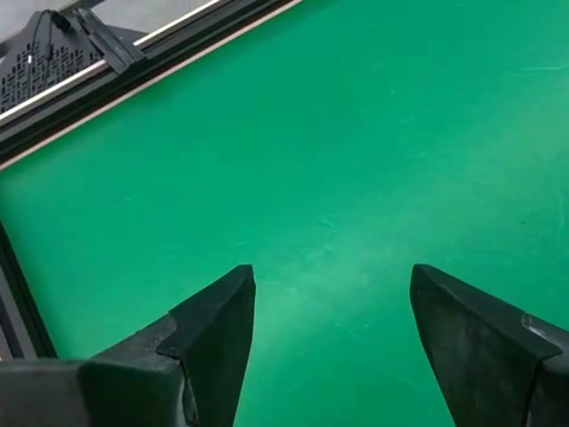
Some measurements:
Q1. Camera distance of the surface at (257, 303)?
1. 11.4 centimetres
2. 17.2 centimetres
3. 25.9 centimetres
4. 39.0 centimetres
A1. 3.

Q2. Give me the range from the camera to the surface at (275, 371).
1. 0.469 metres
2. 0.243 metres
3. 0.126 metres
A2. 2.

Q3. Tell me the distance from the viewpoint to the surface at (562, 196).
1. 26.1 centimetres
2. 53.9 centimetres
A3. 1.

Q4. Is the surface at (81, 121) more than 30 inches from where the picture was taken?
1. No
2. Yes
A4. 1.

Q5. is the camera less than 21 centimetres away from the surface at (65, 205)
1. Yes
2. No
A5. 2.

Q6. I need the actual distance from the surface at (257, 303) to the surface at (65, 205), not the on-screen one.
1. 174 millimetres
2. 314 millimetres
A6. 1.

